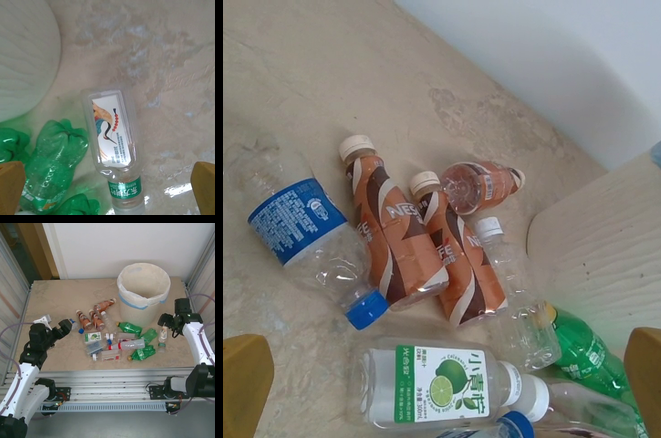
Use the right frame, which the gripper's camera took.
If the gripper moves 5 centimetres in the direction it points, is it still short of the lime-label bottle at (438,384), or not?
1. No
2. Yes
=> 2
